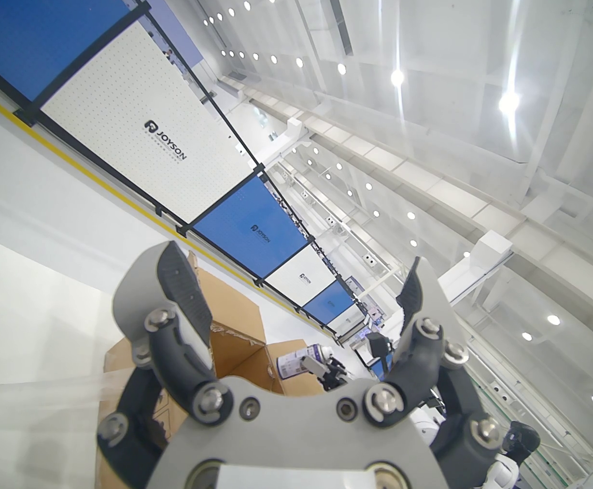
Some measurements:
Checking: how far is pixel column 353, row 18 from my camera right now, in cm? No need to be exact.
689 centimeters.
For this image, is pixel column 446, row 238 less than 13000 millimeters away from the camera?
Yep.
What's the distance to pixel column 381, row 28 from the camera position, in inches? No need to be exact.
260 inches.
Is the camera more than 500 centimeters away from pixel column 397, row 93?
Yep.
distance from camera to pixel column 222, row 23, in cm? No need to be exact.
956 centimeters.
